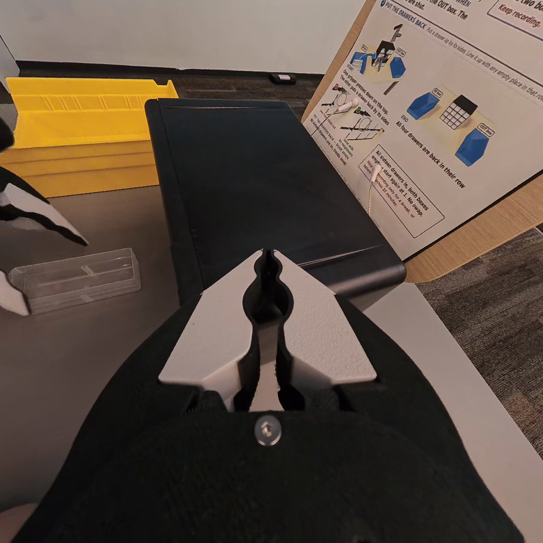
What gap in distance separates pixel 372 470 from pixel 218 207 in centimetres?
16.7

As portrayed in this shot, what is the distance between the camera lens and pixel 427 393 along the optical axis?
0.061m

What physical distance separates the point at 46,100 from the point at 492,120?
0.701 m

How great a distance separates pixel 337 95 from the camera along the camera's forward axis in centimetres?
33.3

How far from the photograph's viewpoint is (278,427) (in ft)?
0.168

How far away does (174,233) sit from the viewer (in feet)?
0.508

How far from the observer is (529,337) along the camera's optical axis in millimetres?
1286

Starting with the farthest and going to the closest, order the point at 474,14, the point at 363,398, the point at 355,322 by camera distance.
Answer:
the point at 474,14 > the point at 355,322 > the point at 363,398

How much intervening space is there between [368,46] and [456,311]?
4.847ft

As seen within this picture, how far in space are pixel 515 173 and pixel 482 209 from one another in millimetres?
33

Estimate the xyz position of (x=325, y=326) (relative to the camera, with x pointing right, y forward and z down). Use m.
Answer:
(0.019, 0.080, 0.020)

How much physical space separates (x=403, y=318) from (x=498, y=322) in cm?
142.4

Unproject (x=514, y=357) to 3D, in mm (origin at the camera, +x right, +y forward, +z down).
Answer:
(1283, 1202, 456)

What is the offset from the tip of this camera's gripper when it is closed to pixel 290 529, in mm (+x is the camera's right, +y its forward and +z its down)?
(5, -115, 56)

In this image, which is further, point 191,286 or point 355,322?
point 191,286

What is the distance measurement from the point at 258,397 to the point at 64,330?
0.275m

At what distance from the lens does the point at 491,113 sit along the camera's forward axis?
0.656 ft

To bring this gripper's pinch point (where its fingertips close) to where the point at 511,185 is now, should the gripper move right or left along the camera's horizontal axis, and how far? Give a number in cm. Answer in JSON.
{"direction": "right", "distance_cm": 20.5}

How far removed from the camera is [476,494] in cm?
4.4

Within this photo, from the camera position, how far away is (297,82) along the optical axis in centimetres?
264.4

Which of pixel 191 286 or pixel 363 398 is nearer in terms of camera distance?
pixel 363 398

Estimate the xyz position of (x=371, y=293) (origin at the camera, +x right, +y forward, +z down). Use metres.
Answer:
(0.074, 0.169, 0.016)

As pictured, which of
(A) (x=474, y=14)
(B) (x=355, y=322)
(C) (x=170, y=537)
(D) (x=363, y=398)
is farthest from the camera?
(A) (x=474, y=14)

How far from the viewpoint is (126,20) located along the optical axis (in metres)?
1.885

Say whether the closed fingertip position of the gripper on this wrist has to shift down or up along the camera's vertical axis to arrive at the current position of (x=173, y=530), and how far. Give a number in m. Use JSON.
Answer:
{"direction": "down", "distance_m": 0.056}

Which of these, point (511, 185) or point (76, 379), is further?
point (76, 379)

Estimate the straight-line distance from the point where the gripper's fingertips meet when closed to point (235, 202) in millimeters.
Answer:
55
